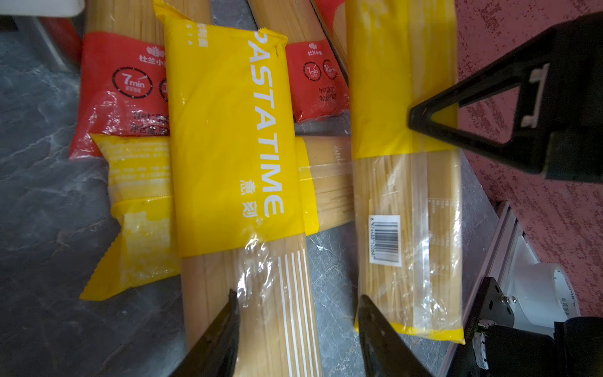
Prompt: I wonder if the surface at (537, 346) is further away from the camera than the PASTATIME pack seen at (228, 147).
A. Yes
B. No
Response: A.

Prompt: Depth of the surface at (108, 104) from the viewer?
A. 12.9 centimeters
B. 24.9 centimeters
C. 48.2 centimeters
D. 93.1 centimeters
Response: A.

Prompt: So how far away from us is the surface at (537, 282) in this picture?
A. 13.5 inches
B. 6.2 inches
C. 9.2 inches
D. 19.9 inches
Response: A.

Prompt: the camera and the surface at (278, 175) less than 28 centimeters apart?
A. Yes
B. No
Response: A.

